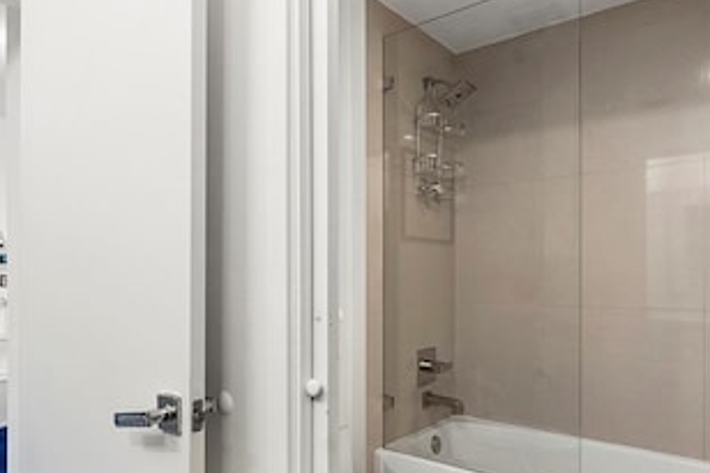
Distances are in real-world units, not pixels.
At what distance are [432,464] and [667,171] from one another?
1.48 meters

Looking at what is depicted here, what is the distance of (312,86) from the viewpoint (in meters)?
1.00

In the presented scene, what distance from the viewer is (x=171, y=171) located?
37.3 inches

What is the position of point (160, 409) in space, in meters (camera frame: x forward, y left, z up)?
(0.90, 0.36, -0.32)

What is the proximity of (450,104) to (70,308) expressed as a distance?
1.84 m

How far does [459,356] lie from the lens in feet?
7.61

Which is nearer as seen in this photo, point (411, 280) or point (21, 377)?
point (21, 377)

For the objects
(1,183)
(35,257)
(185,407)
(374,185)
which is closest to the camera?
(185,407)

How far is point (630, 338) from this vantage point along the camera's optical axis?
2306 mm

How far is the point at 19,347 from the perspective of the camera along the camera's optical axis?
1.54m

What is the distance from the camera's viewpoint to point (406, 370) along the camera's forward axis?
7.24 feet

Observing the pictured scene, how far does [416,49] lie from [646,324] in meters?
1.48

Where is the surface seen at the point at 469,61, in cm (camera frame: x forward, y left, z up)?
(249, -46, 74)

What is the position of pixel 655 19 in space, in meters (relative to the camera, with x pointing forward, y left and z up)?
(2.38, -1.15, 0.83)

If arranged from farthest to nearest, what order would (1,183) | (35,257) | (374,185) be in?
(1,183) > (374,185) > (35,257)

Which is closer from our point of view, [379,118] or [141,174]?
[141,174]

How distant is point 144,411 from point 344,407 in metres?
1.16

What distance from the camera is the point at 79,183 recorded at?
1165 millimetres

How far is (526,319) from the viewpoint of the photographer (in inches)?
89.7

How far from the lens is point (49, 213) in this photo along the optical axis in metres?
1.26

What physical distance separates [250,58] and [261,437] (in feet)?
2.40

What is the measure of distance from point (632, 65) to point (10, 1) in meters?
2.30
